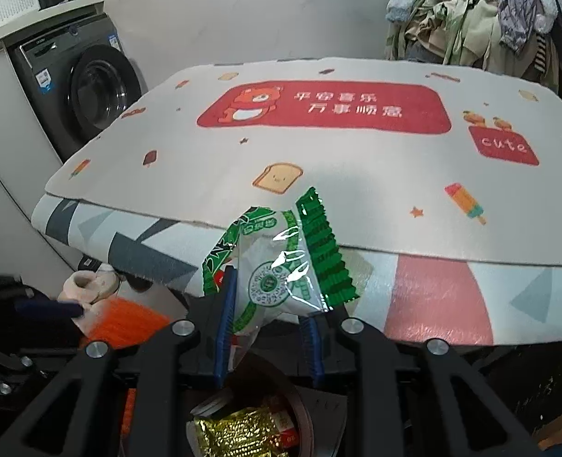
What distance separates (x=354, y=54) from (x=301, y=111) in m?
0.966

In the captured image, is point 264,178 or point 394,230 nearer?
point 394,230

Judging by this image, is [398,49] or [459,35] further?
[398,49]

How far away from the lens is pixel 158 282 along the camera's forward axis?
0.770ft

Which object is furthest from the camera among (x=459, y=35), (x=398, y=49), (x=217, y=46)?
(x=217, y=46)

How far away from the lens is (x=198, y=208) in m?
0.272

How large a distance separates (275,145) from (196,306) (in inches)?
10.51

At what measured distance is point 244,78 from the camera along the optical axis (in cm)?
52.9

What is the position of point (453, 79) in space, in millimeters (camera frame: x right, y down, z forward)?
(330, -268, 406)

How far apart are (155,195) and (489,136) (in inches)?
16.50

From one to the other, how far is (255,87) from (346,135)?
9.82 inches

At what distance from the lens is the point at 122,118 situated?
0.501 m

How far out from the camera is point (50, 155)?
0.763m

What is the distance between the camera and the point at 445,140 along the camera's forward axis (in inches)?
11.19

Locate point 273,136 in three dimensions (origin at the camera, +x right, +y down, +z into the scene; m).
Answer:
(-0.009, -0.114, 0.341)

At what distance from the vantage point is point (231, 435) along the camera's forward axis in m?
0.343

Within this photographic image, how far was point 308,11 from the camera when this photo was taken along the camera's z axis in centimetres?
94.2

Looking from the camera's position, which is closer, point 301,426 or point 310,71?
point 301,426

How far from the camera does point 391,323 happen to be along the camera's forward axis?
0.576 ft

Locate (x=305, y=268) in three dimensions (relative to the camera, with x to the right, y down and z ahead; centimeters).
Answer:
(0.8, 1.3, 9.4)

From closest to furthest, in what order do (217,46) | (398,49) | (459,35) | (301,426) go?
(301,426) → (459,35) → (398,49) → (217,46)

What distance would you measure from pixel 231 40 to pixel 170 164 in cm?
104.3

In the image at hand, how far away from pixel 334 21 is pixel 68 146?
3.953 ft
